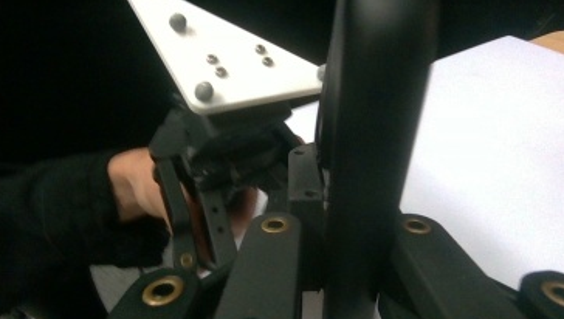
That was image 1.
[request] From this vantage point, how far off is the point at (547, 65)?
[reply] 39.6 centimetres
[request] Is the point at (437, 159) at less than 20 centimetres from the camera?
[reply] no
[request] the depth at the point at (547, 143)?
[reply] 30.7 centimetres
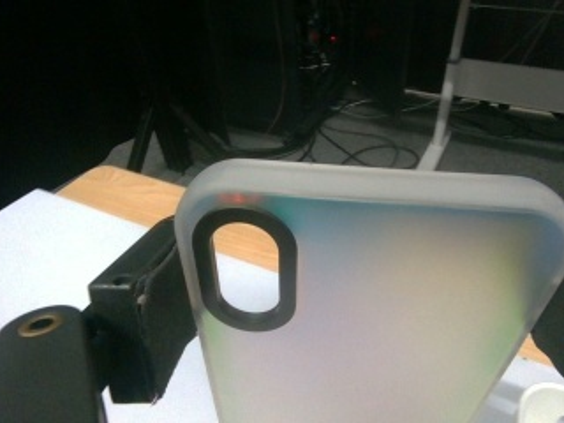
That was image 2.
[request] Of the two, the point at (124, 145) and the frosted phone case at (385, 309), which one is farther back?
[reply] the point at (124, 145)
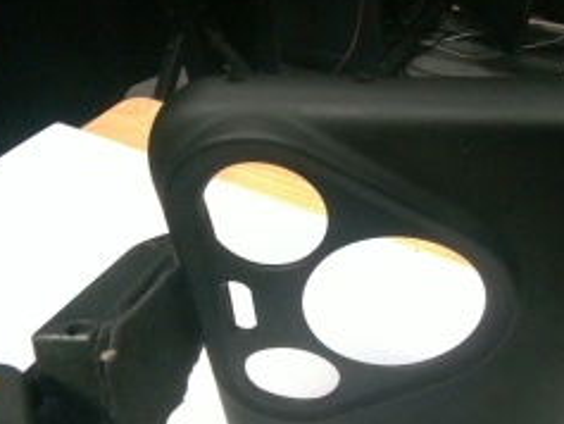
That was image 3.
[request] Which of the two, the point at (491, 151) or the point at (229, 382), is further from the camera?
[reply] the point at (229, 382)
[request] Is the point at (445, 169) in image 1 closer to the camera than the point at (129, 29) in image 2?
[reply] yes
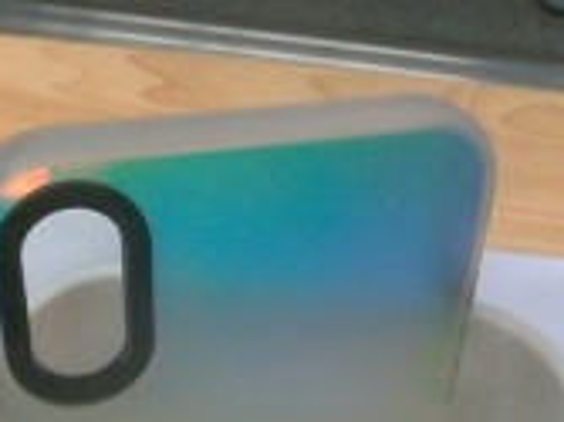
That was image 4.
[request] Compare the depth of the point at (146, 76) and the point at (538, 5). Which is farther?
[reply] the point at (538, 5)
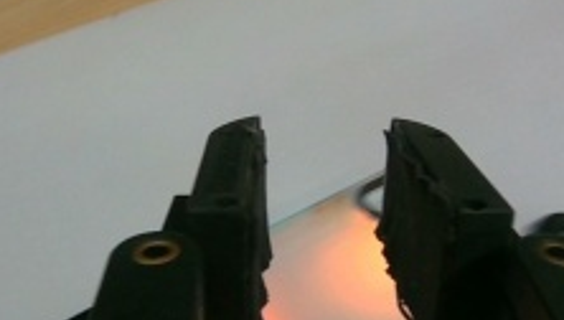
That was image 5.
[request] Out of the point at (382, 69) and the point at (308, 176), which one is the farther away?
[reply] the point at (382, 69)
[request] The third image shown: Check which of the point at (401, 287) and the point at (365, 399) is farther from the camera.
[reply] the point at (401, 287)
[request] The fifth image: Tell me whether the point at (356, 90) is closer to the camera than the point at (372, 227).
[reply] no
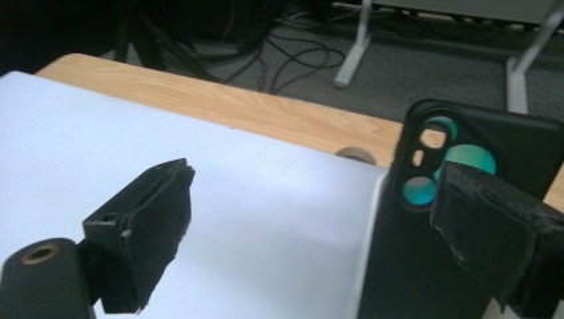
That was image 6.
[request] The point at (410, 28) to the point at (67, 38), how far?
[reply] 175.6 centimetres
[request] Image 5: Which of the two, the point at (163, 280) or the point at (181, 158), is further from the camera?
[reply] the point at (181, 158)
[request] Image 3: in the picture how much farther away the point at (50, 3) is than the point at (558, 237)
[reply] 117.3 centimetres
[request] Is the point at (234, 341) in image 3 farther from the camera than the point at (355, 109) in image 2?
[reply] no
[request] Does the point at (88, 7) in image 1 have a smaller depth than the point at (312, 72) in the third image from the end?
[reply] no
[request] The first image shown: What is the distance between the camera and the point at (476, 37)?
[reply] 125.5 centimetres
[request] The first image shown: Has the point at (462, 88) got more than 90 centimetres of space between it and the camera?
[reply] no
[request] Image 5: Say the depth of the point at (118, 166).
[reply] 24.7 centimetres
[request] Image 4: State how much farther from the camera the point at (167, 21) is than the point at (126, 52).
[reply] 89.7 centimetres
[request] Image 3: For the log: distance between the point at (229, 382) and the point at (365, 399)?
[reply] 2.4 centimetres
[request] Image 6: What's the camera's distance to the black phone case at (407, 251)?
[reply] 17.2 centimetres
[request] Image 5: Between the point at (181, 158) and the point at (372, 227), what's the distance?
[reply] 9.0 centimetres
